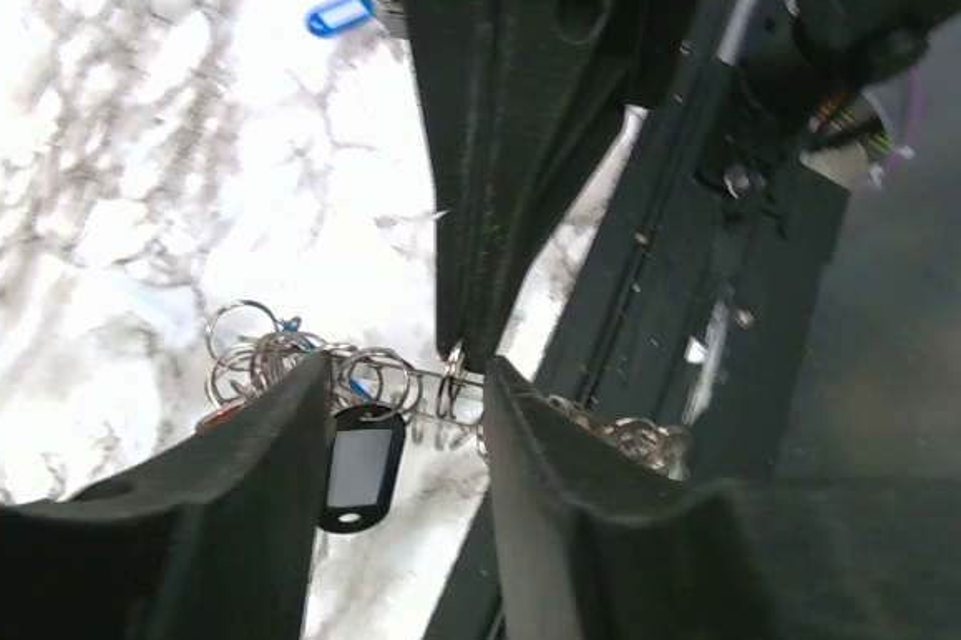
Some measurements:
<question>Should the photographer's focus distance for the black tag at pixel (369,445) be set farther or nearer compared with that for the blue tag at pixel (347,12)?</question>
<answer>Nearer.</answer>
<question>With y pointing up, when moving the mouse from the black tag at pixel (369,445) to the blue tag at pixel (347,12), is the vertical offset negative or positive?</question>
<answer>Positive.</answer>
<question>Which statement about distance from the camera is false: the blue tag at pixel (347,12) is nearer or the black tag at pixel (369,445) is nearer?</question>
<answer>The blue tag is nearer.</answer>
